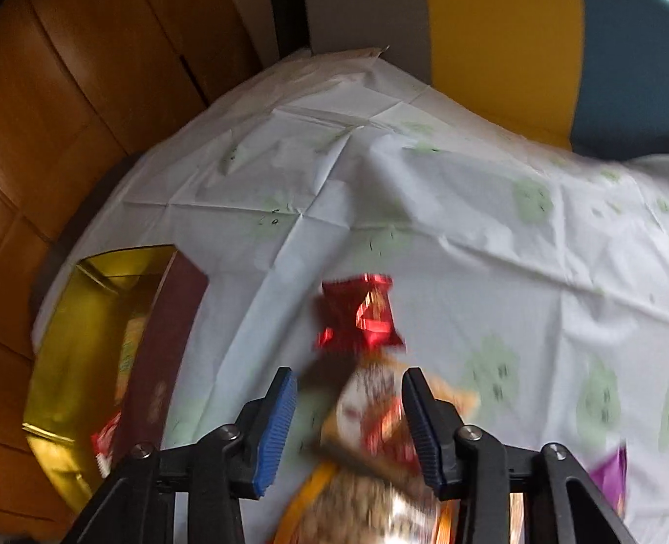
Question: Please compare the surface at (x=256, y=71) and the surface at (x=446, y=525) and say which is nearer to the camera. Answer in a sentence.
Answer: The surface at (x=446, y=525) is the nearer one.

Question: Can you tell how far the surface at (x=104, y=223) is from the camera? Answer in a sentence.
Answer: It's about 45.6 cm away.

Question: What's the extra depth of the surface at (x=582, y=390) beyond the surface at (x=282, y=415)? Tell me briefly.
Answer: About 5.5 cm.

